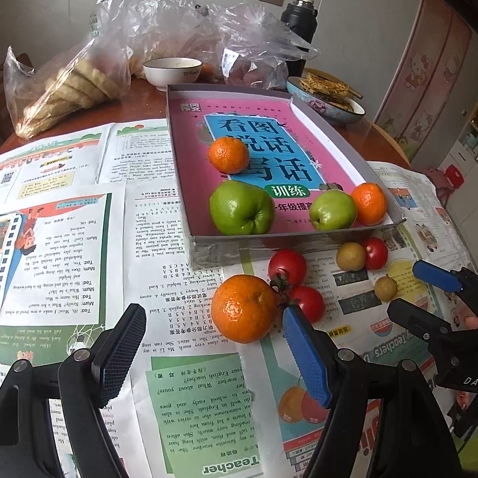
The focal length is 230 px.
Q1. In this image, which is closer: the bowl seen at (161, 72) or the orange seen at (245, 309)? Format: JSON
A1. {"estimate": "orange"}

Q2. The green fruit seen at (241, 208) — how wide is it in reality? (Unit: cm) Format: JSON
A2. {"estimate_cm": 4.3}

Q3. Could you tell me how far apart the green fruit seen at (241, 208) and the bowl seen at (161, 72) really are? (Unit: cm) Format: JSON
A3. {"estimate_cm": 34.9}

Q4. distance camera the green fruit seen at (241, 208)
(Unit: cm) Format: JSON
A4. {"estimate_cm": 14.2}

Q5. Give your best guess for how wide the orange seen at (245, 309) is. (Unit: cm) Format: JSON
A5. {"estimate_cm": 3.9}

